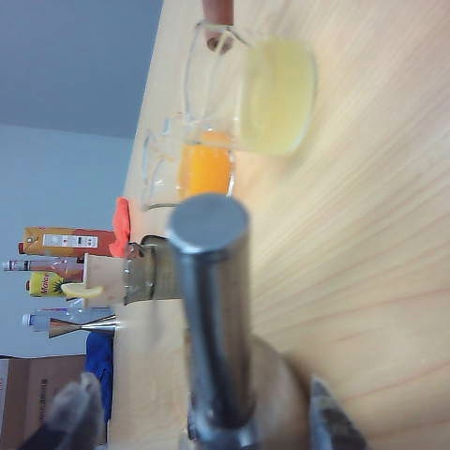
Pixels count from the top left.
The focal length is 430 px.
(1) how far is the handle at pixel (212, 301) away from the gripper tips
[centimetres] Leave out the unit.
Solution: 2.0
